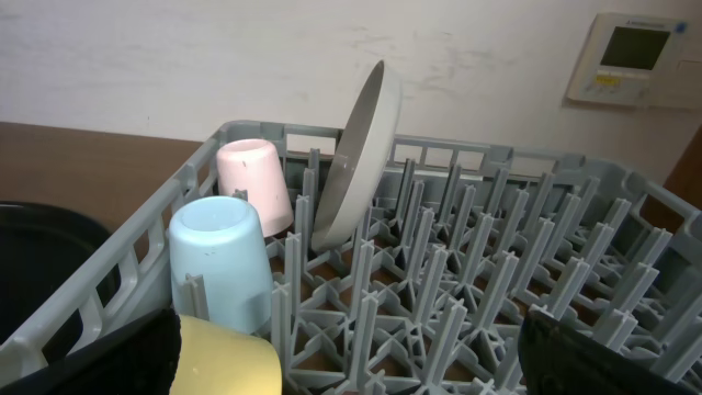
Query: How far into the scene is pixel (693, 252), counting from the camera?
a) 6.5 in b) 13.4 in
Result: b)
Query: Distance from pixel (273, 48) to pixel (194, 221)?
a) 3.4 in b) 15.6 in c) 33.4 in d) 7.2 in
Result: b)
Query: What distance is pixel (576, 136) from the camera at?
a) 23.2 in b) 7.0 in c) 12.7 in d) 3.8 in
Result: a)
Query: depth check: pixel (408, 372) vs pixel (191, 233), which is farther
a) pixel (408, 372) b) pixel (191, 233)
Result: a)
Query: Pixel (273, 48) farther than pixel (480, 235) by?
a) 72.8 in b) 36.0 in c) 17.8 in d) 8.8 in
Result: d)
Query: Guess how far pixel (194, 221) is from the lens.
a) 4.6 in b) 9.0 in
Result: b)
